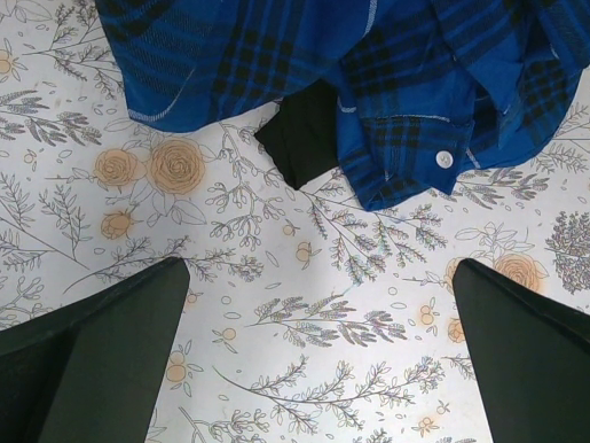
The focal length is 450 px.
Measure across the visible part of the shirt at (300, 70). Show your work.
Physical size ≈ 20.2 cm
Edges: (122, 70), (581, 70)
Apparent size = 581 − 122 = 459 px
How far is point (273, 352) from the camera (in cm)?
30.3
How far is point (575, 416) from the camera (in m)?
0.079
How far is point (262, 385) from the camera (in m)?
0.299
